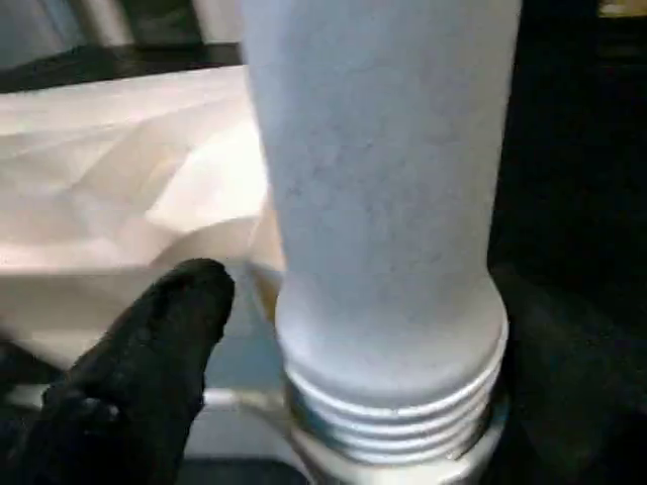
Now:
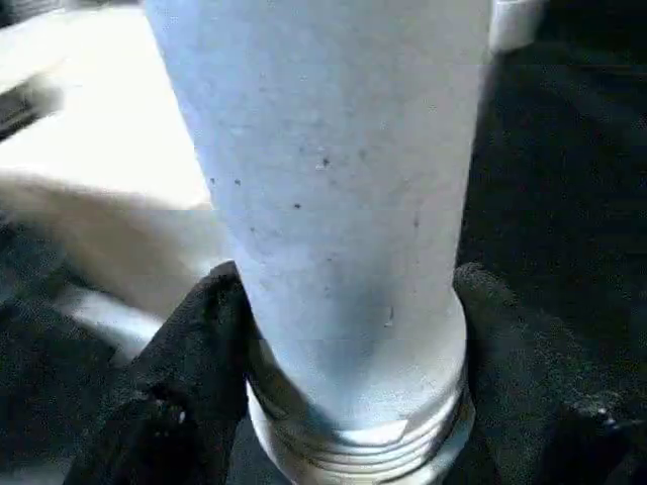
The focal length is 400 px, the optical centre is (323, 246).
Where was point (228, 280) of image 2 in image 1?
on the gripper
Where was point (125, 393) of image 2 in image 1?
on the gripper
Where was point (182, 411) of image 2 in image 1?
on the gripper
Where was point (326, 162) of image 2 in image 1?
moved
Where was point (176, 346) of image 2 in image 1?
on the gripper
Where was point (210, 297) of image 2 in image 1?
on the gripper
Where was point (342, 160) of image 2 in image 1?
moved
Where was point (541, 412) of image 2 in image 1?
on the gripper
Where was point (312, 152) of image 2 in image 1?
moved
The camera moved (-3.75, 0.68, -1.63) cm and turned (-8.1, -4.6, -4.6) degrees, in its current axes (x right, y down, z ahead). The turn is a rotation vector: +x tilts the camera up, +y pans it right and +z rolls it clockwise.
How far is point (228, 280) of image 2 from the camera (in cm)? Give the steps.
Match in image 1: it moves with the camera, so can't triangulate
Depth ≈ 9.3 cm
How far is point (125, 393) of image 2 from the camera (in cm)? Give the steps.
Match in image 1: it moves with the camera, so can't triangulate
Depth ≈ 6.7 cm
